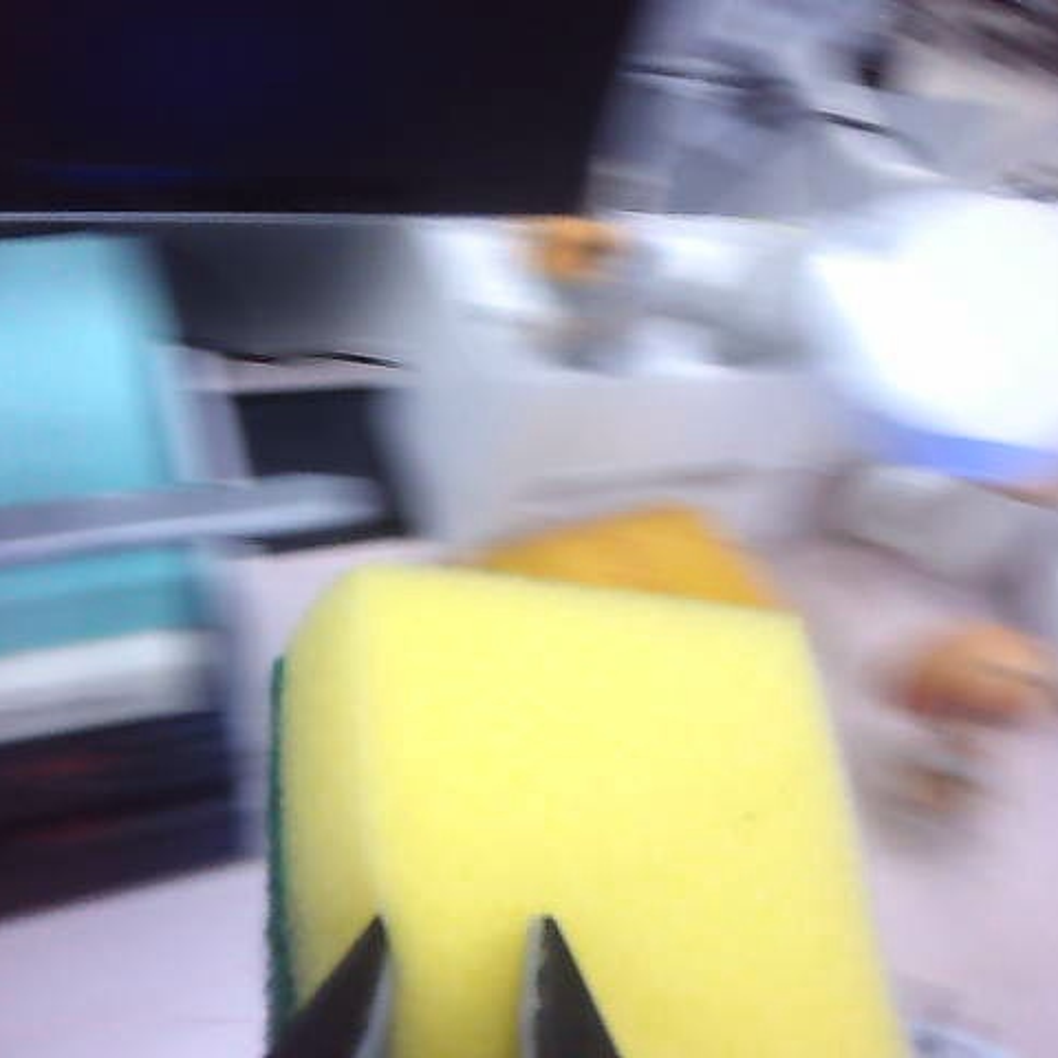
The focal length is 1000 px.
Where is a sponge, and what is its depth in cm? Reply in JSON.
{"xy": [512, 750], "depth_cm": 10.8}
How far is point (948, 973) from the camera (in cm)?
38.2
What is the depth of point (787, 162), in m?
0.50
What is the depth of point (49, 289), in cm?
37.1
